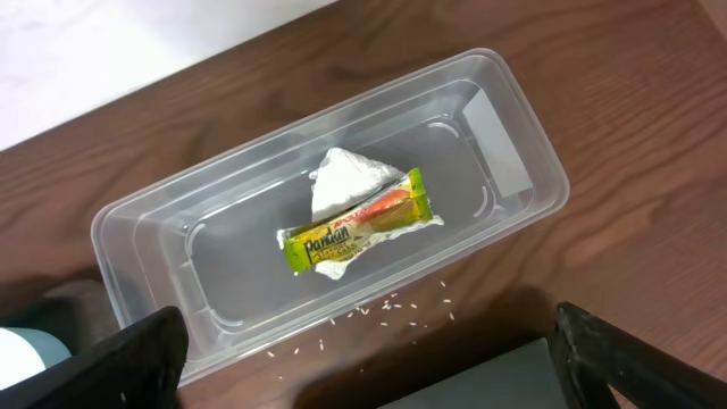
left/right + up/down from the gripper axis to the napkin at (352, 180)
left by 0.3 inches, then down by 1.6 inches
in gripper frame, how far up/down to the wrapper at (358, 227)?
down by 3.0 inches
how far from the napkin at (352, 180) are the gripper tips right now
8.8 inches
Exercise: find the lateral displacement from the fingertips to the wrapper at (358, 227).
left by 0.1 inches
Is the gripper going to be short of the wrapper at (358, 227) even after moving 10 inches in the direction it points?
no
